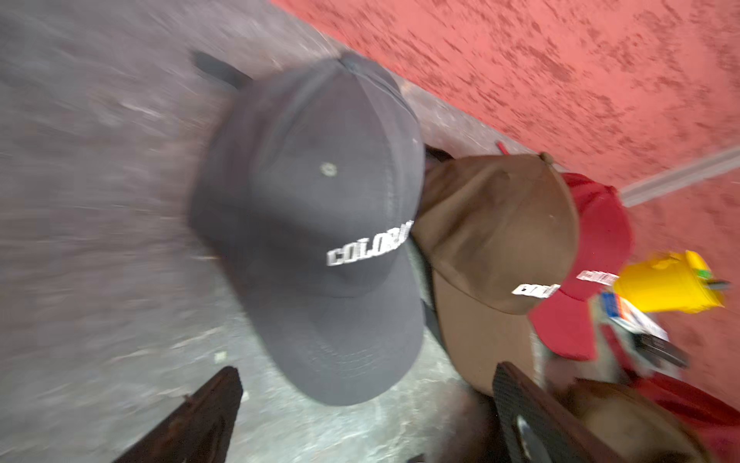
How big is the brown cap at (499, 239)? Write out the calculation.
True size: about 22.0 cm
Opposite edges: (475, 156), (531, 349)
Size in pixels = sqrt((531 - 475)^2 + (349 - 156)^2) = 201 px
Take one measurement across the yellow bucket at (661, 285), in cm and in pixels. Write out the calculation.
True size: about 9.9 cm
Opposite edges: (665, 254), (670, 310)
Size in pixels = sqrt((670 - 665)^2 + (310 - 254)^2) = 56 px
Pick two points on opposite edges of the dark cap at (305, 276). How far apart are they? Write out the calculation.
True size: about 21.0 cm
Opposite edges: (305, 393), (307, 66)
Size in pixels = sqrt((307 - 305)^2 + (393 - 66)^2) = 327 px
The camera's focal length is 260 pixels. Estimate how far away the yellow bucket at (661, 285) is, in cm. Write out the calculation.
Depth = focal length * true size / size in pixels = 260 * 9.9 / 56 = 46.0 cm
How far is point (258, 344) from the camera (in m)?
0.187
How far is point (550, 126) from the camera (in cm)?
50.6
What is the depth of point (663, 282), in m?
0.479
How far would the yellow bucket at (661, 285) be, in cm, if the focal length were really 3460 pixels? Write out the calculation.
Depth = focal length * true size / size in pixels = 3460 * 9.9 / 56 = 611.7 cm
